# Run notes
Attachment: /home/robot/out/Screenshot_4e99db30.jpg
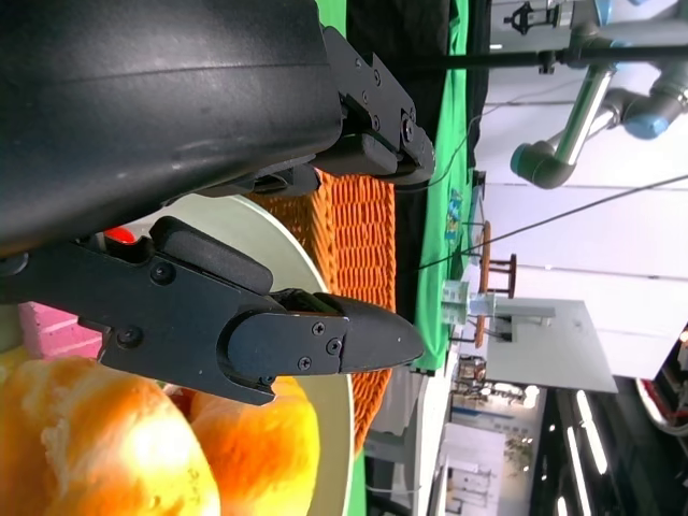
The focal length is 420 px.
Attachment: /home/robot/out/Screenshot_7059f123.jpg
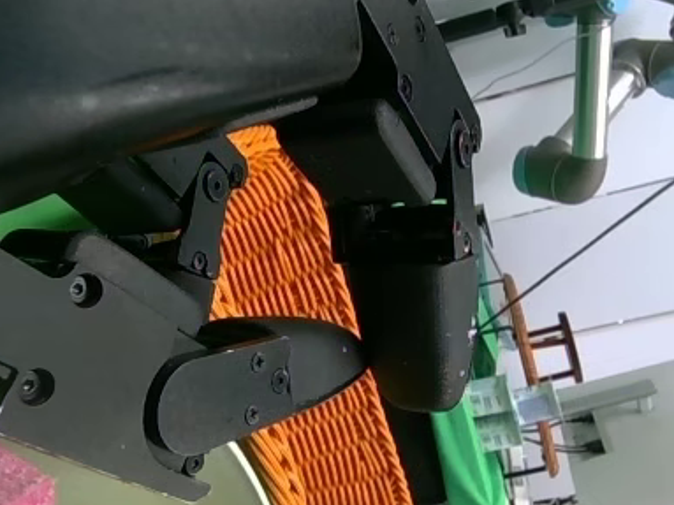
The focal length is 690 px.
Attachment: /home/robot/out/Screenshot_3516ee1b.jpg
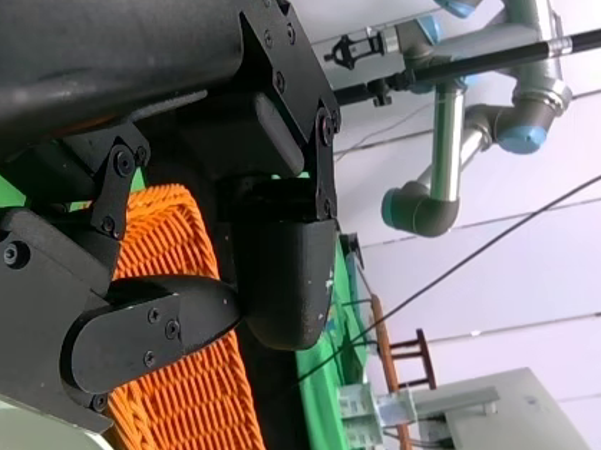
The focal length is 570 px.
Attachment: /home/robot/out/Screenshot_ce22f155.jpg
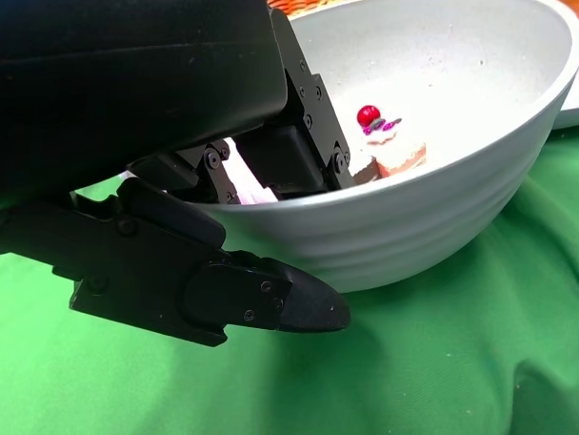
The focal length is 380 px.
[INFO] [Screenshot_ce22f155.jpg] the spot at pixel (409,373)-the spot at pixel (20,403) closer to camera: spot at pixel (409,373)
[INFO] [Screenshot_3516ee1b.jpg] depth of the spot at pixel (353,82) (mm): 1517
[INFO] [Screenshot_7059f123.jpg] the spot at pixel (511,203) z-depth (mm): 1959
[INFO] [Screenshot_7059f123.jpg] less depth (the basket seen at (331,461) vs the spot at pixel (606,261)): basket seen at (331,461)
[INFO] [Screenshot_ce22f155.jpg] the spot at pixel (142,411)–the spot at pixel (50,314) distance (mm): 111
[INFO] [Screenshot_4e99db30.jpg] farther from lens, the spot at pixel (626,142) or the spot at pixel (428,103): spot at pixel (626,142)
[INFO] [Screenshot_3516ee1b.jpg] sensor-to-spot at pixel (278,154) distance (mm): 126
